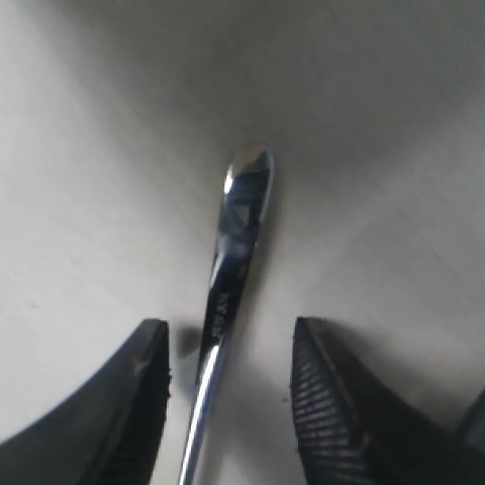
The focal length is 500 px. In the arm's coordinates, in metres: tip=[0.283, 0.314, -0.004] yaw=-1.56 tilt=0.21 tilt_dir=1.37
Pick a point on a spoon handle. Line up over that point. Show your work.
Spoon handle: pixel (233, 248)
Going straight down, the gripper lands at: (233, 349)
Offset right in the image ≈ -0.001 m
Offset up in the image ≈ 0.027 m
Image right, in the arm's axes = (cos(yaw), sin(yaw)) = (cos(-1.56), sin(-1.56)) = (0.011, -1.000)
Image up, in the arm's axes = (-sin(yaw), cos(yaw)) = (1.000, 0.011)
Move = offset right × image right + offset up × image up = -0.001 × (0.011, -1.000) + 0.027 × (1.000, 0.011) = (0.027, 0.001) m
New position = tip + move = (0.283, 0.314) + (0.027, 0.001) = (0.310, 0.315) m
Length of the move = √(0.027² + 0.001²) = 0.027 m
Lined up before moving (within 0.02 m)? 0.027 ≥ 0.02, so no
